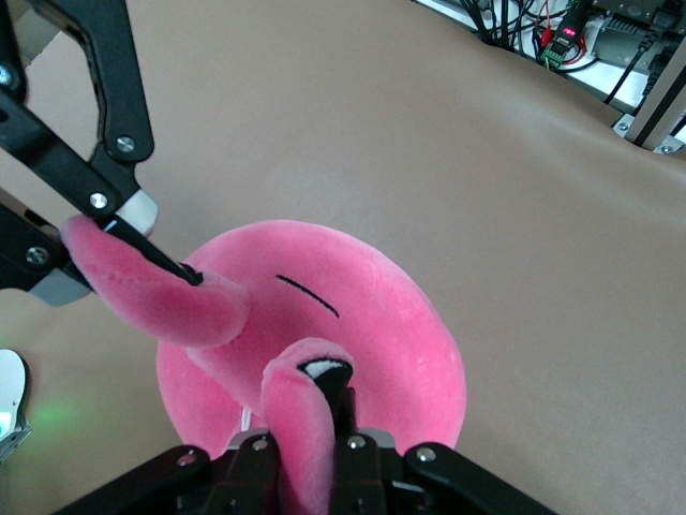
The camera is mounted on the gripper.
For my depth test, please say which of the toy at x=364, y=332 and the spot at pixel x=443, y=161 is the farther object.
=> spot at pixel x=443, y=161
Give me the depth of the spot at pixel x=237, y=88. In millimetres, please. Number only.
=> 787
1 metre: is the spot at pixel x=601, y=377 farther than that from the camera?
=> Nope.
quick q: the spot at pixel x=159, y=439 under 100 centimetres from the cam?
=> Yep.
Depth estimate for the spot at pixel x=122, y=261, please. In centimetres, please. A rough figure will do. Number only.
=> 13
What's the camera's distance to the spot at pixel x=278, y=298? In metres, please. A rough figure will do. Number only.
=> 0.18
